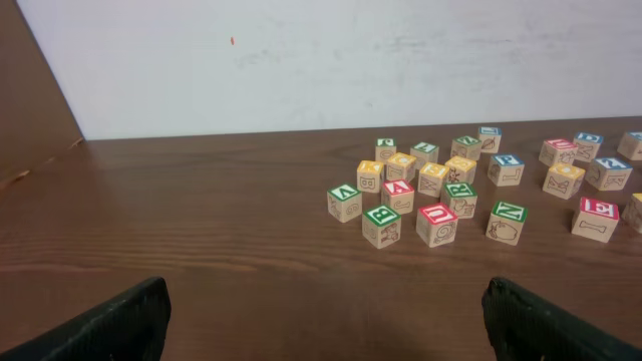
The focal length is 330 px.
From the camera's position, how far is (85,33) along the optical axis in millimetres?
553

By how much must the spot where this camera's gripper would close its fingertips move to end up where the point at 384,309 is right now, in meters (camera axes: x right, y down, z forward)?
(0.053, 0.075, 0.181)

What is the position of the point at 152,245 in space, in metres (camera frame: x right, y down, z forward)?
(-0.194, 0.073, 0.367)

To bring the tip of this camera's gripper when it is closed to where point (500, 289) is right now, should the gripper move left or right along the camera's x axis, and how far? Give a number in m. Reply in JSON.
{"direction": "right", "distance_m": 0.049}

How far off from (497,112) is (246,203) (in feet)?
1.538

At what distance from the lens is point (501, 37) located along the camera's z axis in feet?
1.711

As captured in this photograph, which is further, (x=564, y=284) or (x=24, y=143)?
(x=24, y=143)

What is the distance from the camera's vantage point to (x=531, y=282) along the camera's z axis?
28.9 cm

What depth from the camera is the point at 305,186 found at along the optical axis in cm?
45.1

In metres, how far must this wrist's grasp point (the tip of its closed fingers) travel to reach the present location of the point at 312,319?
0.196

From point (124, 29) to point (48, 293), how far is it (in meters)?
0.438

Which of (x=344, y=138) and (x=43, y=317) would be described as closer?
(x=43, y=317)

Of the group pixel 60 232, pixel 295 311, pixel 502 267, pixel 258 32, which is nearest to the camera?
pixel 295 311

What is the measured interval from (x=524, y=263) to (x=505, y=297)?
26.8 centimetres

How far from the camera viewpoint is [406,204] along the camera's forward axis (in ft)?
1.233

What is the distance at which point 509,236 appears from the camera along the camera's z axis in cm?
32.4

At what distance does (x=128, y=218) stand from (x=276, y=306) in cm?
25.3

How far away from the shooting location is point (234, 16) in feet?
1.731

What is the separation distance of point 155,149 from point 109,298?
0.349m

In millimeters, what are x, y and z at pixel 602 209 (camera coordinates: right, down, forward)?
(276, 28, 319)

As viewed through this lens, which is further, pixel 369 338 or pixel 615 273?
pixel 615 273

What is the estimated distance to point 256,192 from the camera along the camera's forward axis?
0.448m

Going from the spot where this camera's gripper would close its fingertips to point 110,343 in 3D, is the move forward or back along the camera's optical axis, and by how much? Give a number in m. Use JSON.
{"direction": "back", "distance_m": 0.024}

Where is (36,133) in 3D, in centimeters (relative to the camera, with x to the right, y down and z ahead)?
(-50.3, -8.3, 56.4)

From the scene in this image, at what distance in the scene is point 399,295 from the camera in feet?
0.942

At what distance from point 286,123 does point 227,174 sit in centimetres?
17.6

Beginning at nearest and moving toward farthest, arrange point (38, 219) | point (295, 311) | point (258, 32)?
point (295, 311)
point (38, 219)
point (258, 32)
